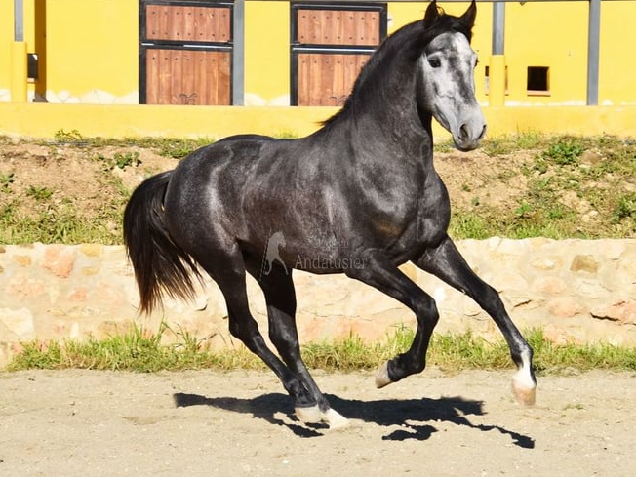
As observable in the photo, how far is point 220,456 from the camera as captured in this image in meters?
5.65

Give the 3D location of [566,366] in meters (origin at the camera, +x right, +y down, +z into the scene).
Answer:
(1.84, 0.95, 7.94)

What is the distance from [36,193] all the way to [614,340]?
18.2 ft

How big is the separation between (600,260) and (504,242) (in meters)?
0.75

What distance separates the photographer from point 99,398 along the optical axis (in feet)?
23.1

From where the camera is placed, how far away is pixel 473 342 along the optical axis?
8.10 meters

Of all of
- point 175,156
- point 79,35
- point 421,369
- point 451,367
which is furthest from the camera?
point 79,35

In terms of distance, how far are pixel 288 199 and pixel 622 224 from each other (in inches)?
199

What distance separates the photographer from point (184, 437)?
19.9 ft

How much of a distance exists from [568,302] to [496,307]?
2887mm

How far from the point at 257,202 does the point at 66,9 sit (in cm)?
1039

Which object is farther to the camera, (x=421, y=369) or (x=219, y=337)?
(x=219, y=337)

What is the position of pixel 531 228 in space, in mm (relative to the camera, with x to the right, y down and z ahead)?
(1913, -88, 9593)

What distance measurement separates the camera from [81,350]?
803 centimetres

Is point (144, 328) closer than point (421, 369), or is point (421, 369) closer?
point (421, 369)

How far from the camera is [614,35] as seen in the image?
15868mm

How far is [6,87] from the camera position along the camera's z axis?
15.2m

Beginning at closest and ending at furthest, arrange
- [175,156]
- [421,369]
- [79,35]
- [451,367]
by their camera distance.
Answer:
[421,369], [451,367], [175,156], [79,35]

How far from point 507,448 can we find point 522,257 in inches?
113

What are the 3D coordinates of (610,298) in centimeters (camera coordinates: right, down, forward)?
(225, 47, 822)

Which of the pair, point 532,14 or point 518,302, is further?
point 532,14

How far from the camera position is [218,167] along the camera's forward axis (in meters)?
6.34

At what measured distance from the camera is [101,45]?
15637mm
